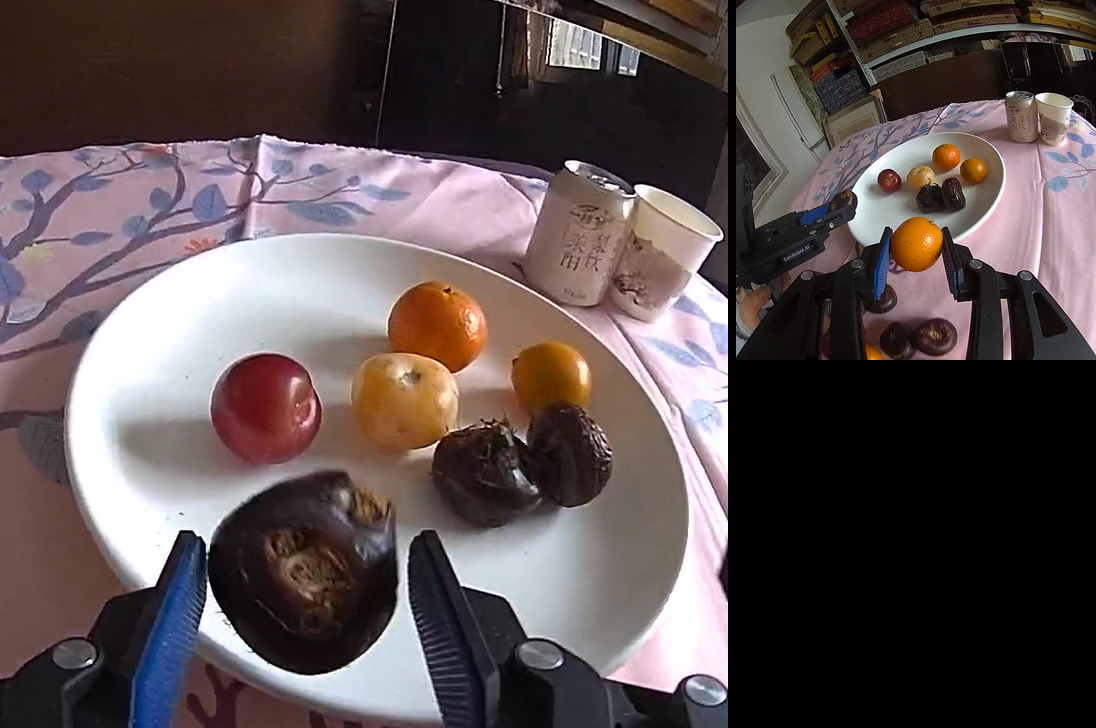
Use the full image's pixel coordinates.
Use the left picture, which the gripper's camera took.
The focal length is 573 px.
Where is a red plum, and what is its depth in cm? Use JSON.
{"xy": [265, 407], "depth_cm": 19.7}
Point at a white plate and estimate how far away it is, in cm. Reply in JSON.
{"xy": [611, 595], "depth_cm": 17.9}
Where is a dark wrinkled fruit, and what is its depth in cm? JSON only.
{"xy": [305, 572], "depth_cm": 10.7}
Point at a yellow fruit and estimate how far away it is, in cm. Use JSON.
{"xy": [404, 399], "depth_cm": 21.5}
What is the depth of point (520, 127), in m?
0.995
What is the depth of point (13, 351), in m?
0.254
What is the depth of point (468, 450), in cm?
20.3
